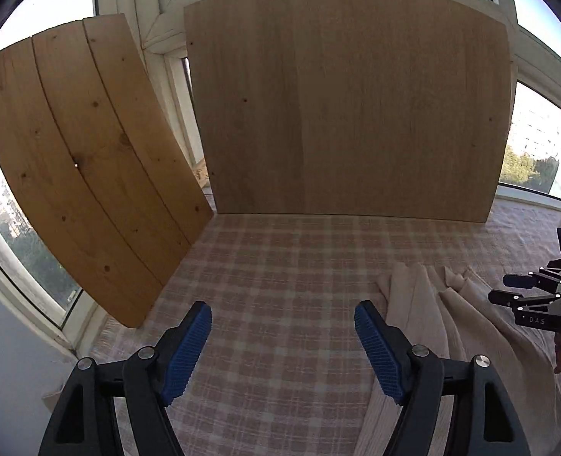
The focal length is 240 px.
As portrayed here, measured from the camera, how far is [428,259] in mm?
289

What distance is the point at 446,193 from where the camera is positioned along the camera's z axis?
35.5cm

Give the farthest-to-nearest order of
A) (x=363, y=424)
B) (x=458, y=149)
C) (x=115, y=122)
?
(x=458, y=149), (x=115, y=122), (x=363, y=424)

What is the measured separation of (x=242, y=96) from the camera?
33.6 centimetres

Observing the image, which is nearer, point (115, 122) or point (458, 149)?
point (115, 122)

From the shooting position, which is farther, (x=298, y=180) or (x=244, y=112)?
(x=298, y=180)

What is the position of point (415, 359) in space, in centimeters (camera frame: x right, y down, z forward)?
(4.5, 4.3, 6.1)

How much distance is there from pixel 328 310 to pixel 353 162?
238mm

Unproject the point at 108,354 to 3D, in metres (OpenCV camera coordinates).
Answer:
(-0.238, 0.171, 0.229)

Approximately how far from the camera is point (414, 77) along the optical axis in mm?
266

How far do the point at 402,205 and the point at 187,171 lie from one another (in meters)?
0.374

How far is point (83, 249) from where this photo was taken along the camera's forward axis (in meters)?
0.191

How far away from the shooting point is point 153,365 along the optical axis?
61 millimetres

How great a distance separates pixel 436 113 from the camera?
0.943 feet

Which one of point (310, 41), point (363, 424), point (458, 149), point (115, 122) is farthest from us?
point (458, 149)

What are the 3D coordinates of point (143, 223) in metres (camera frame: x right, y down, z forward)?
(-0.179, -0.007, 0.275)

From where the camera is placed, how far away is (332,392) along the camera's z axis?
186 millimetres

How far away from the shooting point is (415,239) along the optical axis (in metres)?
0.327

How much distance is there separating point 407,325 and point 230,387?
7.85 inches

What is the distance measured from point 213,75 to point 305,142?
0.627 ft

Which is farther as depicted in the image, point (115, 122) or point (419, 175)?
point (419, 175)

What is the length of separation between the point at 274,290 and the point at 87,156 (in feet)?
0.926

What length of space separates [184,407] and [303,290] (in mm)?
201
